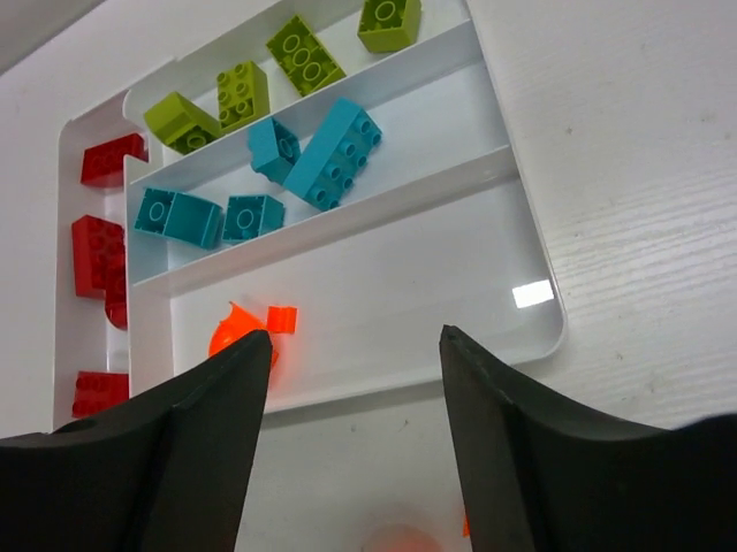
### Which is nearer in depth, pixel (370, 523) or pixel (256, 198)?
Pixel (370, 523).

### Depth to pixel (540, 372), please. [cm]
Looks like 22.6 cm.

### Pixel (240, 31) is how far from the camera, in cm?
The depth is 31.7 cm.

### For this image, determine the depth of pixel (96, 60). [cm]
45.2 cm, roughly.

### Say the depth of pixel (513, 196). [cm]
Roughly 24.6 cm.

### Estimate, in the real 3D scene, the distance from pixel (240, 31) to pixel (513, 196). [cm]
Around 22.4 cm, point to point.

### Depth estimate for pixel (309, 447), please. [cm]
I'd say 27.3 cm.

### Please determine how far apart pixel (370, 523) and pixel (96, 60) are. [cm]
49.4 cm

